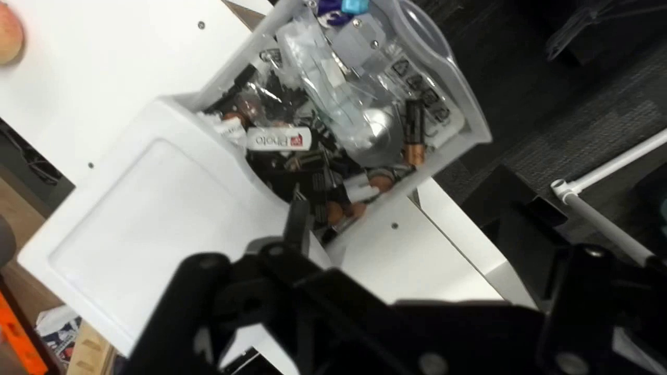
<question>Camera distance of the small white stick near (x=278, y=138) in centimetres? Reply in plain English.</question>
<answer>The small white stick near (x=278, y=138) appears at a camera distance of 28 cm.</answer>
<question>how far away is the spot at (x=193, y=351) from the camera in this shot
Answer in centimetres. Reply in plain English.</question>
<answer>The camera is separated from the spot at (x=193, y=351) by 8 cm.</answer>
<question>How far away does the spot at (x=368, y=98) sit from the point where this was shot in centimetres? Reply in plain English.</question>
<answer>The depth of the spot at (x=368, y=98) is 27 cm.</answer>
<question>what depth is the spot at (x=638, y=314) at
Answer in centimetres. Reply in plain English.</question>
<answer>From the viewpoint of this photo, the spot at (x=638, y=314) is 11 cm away.</answer>
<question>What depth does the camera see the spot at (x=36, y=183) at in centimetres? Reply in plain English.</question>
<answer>As far as I can tell, the spot at (x=36, y=183) is 61 cm from the camera.</answer>
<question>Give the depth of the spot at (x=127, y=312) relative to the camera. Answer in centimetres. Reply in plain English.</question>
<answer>Seen from the camera, the spot at (x=127, y=312) lies at a depth of 31 cm.</answer>
